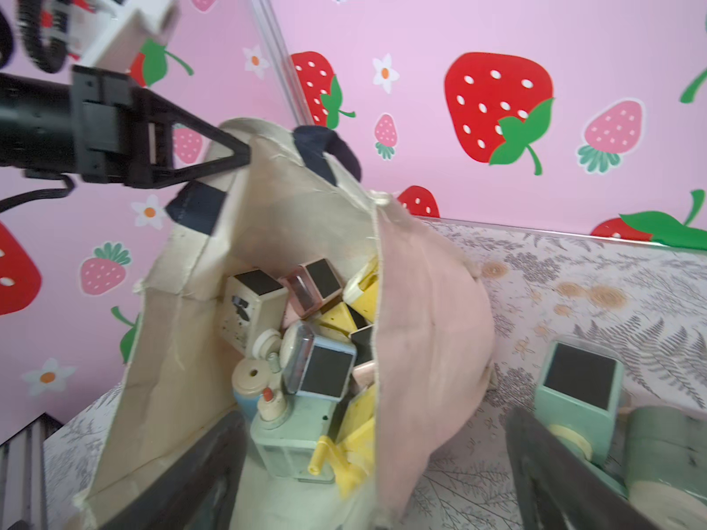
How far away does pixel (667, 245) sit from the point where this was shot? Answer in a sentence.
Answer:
The photo places pixel (667, 245) at a depth of 15.8 in.
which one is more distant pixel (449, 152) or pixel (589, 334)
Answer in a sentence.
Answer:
Of the two, pixel (449, 152) and pixel (589, 334), the farther is pixel (449, 152).
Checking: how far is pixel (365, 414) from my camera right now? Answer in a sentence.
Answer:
Pixel (365, 414) is at a depth of 11.0 in.
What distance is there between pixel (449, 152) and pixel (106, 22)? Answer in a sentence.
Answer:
Pixel (449, 152) and pixel (106, 22) sit about 20.6 in from each other.
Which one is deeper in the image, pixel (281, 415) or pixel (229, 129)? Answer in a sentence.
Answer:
Between pixel (229, 129) and pixel (281, 415), the more distant from the lens is pixel (281, 415).
